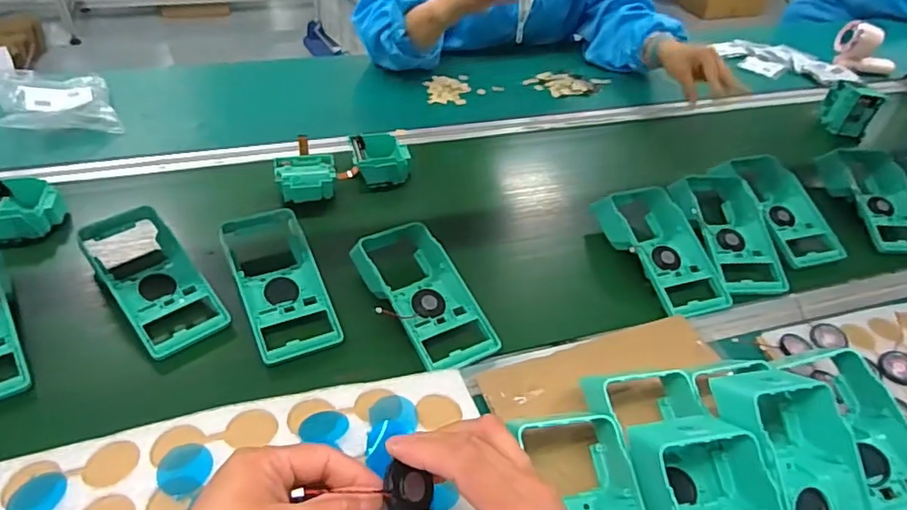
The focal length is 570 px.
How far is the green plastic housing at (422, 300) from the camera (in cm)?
57.6
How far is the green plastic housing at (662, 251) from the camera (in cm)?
66.8
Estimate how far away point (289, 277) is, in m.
0.56
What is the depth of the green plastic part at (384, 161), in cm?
76.9
